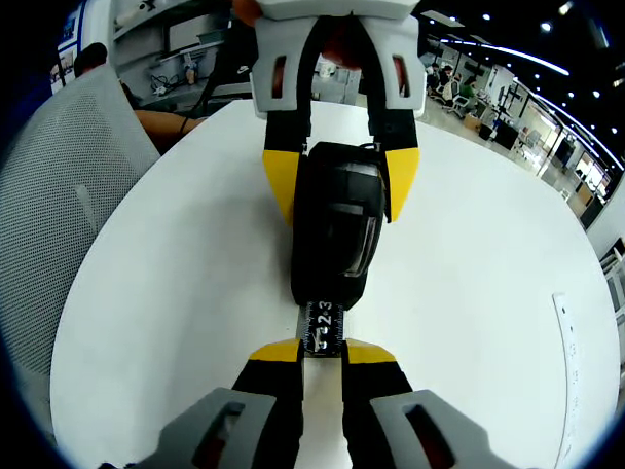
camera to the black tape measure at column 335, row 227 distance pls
Approximately 0.100 m.
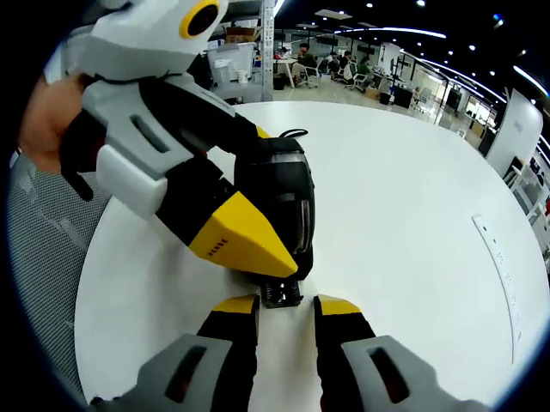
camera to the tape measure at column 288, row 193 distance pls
Approximately 0.089 m.
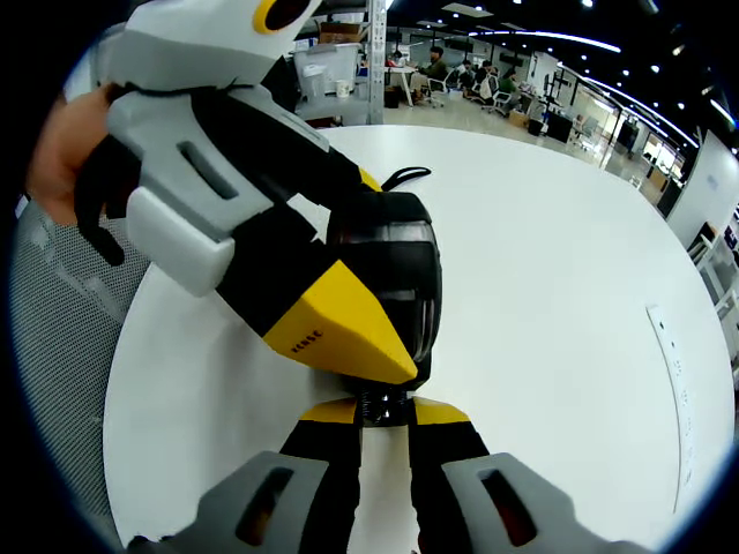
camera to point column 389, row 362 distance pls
Approximately 0.072 m.
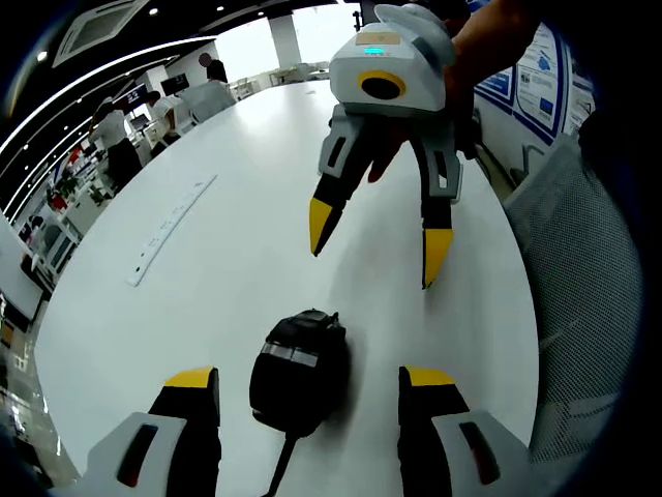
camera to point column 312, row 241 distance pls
Approximately 0.186 m.
